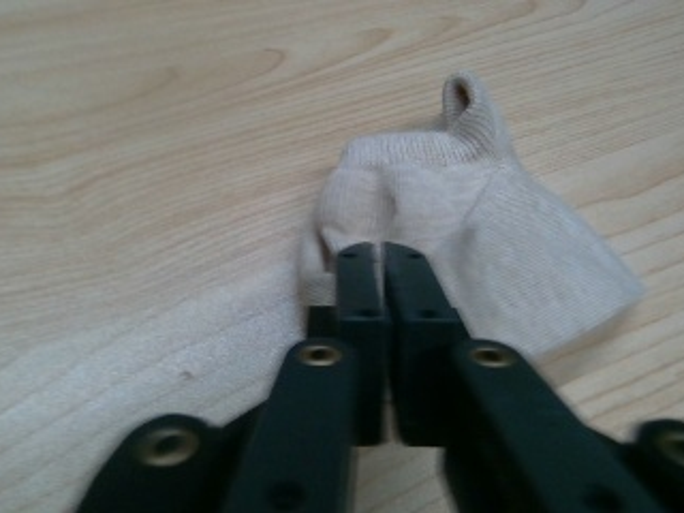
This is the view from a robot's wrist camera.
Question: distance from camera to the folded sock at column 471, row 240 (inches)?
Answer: Maybe 4.2 in.

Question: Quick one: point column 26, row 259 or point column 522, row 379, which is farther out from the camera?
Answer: That would be point column 26, row 259.

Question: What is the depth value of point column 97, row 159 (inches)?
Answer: I'd say 5.7 in.

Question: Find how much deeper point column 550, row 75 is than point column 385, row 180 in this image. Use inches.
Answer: I'd say 3.2 in.

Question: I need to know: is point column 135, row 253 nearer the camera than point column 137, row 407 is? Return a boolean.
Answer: False

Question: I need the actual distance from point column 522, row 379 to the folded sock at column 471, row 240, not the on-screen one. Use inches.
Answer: It's about 1.8 in.

